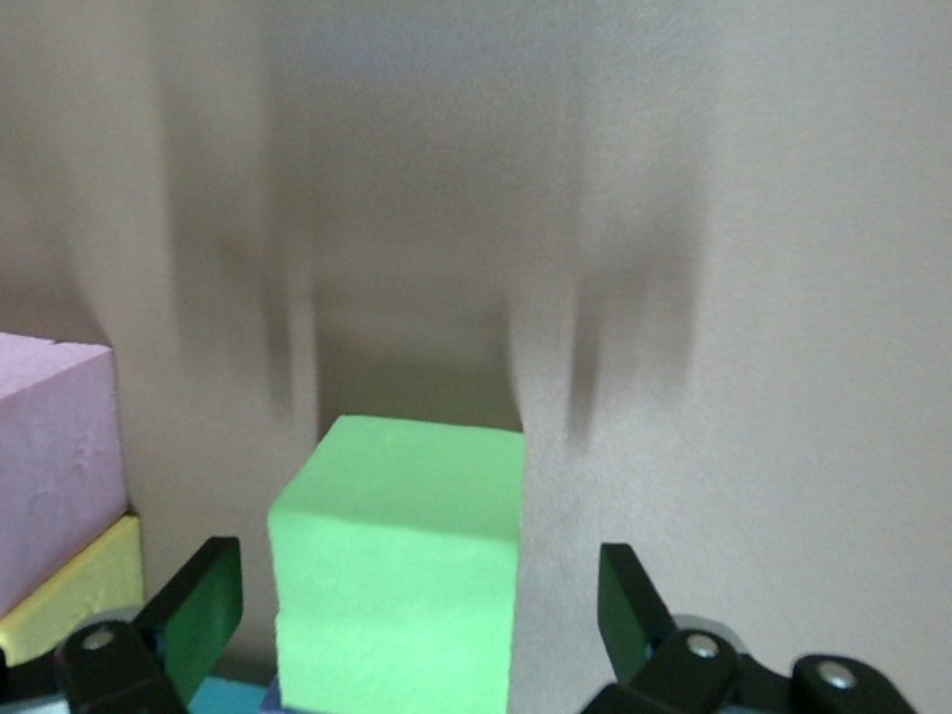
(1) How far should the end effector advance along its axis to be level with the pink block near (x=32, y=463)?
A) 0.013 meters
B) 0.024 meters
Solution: A
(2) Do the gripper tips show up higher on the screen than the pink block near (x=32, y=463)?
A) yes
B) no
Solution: B
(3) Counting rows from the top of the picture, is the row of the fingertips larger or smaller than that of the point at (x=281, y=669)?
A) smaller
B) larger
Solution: A
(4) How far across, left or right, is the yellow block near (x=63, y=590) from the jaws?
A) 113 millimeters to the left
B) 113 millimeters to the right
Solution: A
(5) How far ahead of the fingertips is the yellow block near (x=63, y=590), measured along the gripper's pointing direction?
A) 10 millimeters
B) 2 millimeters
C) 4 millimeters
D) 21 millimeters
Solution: D
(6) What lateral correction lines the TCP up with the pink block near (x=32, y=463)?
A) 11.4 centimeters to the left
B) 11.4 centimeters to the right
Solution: A
